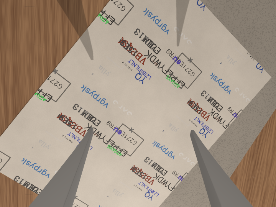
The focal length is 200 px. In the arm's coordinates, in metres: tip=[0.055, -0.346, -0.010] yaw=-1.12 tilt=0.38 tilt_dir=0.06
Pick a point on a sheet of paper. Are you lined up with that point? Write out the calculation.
Sheet of paper: pixel (133, 102)
Where the gripper would land: (133, 114)
Gap right in the image ≈ 0.002 m
Gap up in the image ≈ 0.015 m
Image right, in the arm's axes = (cos(yaw), sin(yaw)) = (cos(-1.12), sin(-1.12)) = (0.436, -0.900)
Image up, in the arm's axes = (-sin(yaw), cos(yaw)) = (0.900, 0.436)
Move = gap right × image right + gap up × image up = 0.002 × (0.436, -0.900) + 0.015 × (0.900, 0.436) = (0.014, 0.005) m
New position = tip + move = (0.055, -0.346) + (0.014, 0.005) = (0.069, -0.341) m
Distance to move = √(0.014² + 0.005²) = 0.015 m
Lined up (within 0.02 m)? 0.015 < 0.02, so yes
